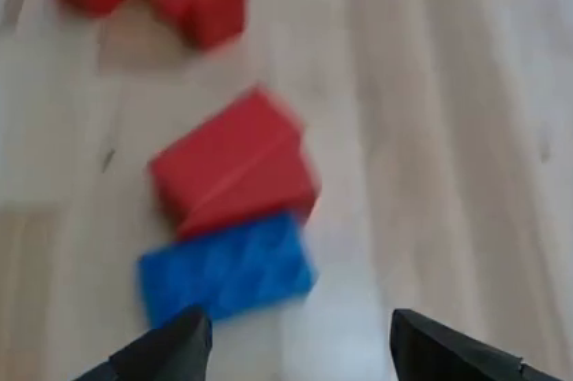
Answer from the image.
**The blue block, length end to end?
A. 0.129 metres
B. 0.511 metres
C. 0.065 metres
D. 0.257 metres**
C

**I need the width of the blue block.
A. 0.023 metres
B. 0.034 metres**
B

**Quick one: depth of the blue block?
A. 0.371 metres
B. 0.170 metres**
B

